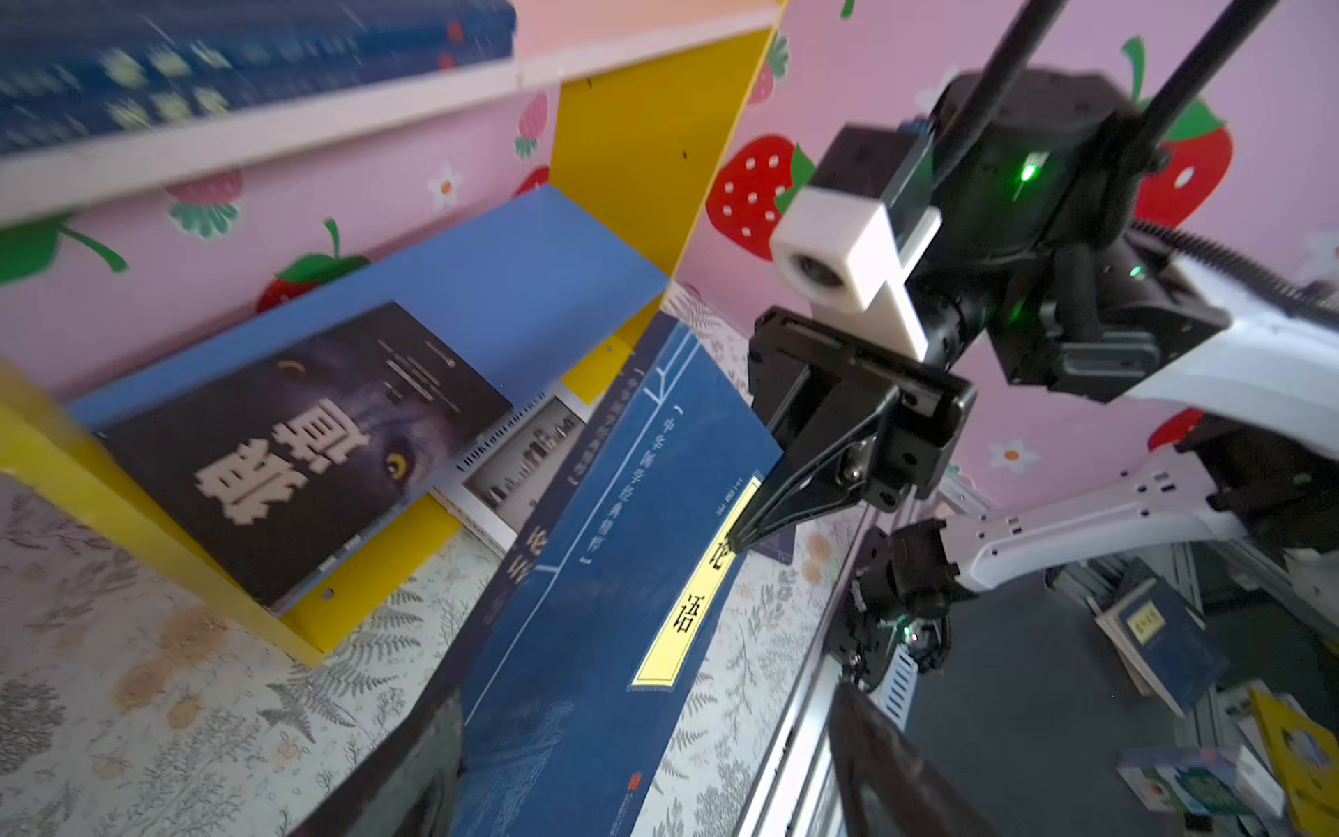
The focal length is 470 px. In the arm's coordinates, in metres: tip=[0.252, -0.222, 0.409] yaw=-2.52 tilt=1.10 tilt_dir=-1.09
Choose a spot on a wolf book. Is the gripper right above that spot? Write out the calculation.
Wolf book: at (312, 448)
Going straight down, the gripper lands at: (584, 744)
Error right in the picture: about -0.187 m
Error up in the picture: about 0.181 m
Picture right, in the arm's axes = (cos(yaw), sin(yaw)) = (cos(-2.52), sin(-2.52)) = (-0.813, -0.582)
Picture up, in the arm's axes = (-sin(yaw), cos(yaw)) = (0.582, -0.813)
Move = error right * picture right + error up * picture up = -0.187 * (-0.813, -0.582) + 0.181 * (0.582, -0.813) = (0.257, -0.038) m
Target = tip + move = (0.252, -0.222) + (0.257, -0.038) = (0.509, -0.260) m
Length of the move = sqrt(0.257^2 + (-0.038)^2) = 0.260 m
Lined up (within 0.02 m)? 0.260 >= 0.02, so no
